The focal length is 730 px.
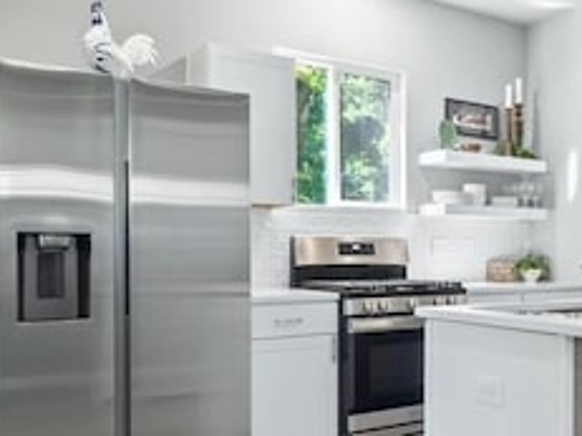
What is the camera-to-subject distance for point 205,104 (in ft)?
10.9

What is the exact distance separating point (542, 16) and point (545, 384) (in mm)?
3959

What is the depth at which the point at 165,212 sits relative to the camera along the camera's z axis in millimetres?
3224

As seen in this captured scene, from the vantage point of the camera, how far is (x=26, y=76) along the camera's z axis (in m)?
3.08

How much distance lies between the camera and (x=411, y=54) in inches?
194

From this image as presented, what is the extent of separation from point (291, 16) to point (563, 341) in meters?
3.15

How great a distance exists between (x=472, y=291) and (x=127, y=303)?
204 centimetres

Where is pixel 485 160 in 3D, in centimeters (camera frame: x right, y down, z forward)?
(133, -39, 479)

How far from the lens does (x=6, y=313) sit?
117 inches

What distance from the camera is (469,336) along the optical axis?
224 cm

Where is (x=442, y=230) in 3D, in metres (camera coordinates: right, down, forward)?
(1.06, 0.09, 4.93)

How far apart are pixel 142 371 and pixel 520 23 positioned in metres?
3.83

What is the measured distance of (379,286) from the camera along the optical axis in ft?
13.0

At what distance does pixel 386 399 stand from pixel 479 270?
5.35 feet

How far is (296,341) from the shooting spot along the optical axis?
3.67 meters

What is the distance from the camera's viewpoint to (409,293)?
3.92m

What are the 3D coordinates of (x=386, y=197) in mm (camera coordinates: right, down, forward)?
(658, -126, 4785)

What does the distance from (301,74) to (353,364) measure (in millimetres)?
1850
